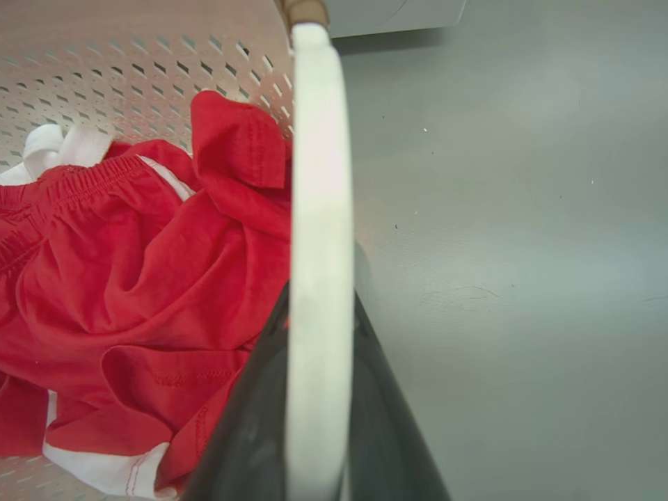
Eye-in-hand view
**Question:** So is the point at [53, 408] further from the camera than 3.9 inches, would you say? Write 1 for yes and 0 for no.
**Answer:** 1

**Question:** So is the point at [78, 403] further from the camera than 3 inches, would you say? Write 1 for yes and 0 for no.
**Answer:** 1

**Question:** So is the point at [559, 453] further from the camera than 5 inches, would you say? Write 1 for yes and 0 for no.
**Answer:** 1

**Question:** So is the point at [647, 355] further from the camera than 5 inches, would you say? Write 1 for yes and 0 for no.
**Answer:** 1

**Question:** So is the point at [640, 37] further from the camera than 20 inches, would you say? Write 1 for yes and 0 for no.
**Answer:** 0

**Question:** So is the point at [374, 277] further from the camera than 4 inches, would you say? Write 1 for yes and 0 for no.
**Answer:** 1

